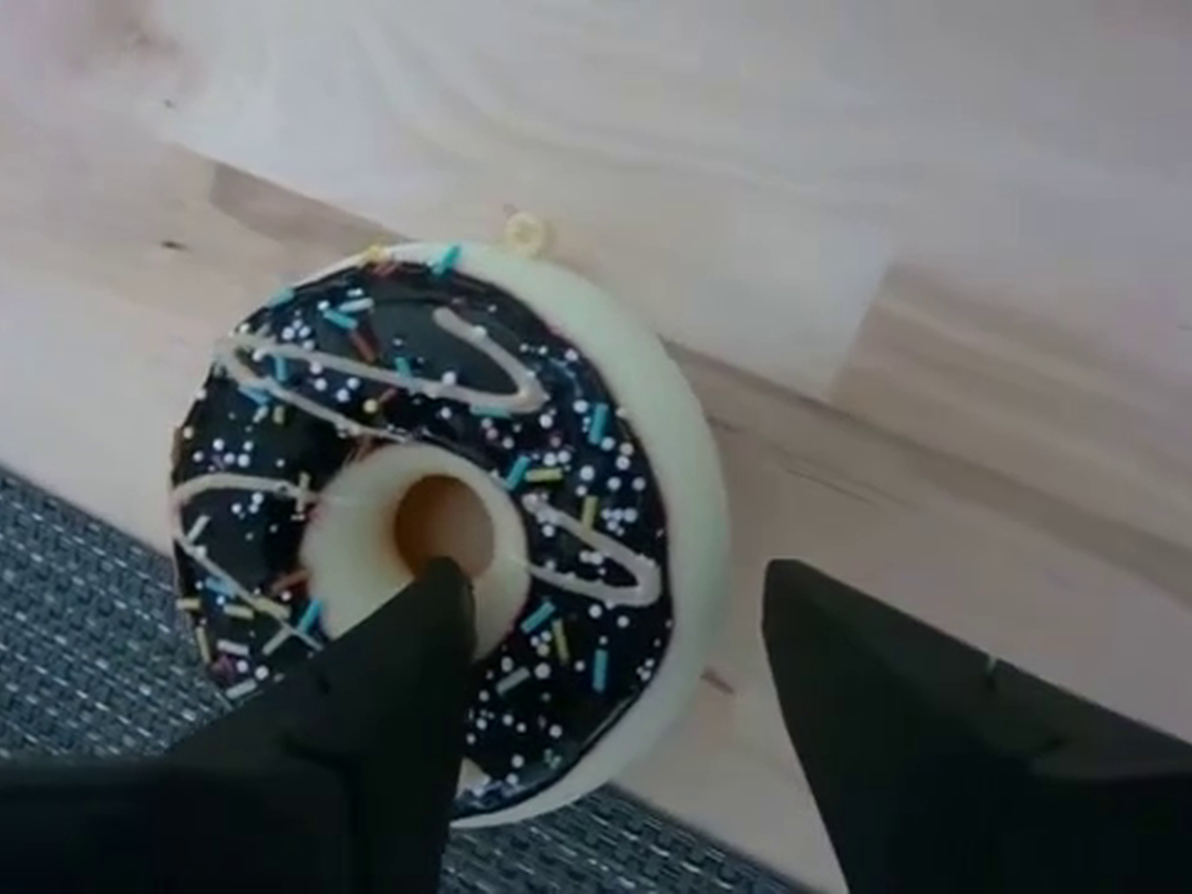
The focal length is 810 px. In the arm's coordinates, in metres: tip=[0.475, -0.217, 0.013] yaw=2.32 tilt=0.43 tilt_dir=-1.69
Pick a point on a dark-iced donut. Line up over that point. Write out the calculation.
Dark-iced donut: at (572, 505)
Where the gripper would land: (627, 589)
Offset right in the picture ≈ -0.005 m
Offset up in the picture ≈ 0.012 m
Picture right, in the arm's axes = (cos(yaw), sin(yaw)) = (cos(2.32), sin(2.32)) = (-0.681, 0.732)
Picture up, in the arm's axes = (-sin(yaw), cos(yaw)) = (-0.732, -0.681)
Move = offset right × picture right + offset up × picture up = -0.005 × (-0.681, 0.732) + 0.012 × (-0.732, -0.681) = (-0.005, -0.012) m
Goal = tip + move = (0.475, -0.217) + (-0.005, -0.012) = (0.470, -0.229) m
Length of the move = √((-0.005)² + (-0.012)²) = 0.013 m
Lined up already (within 0.02 m)? 0.013 < 0.02, so yes
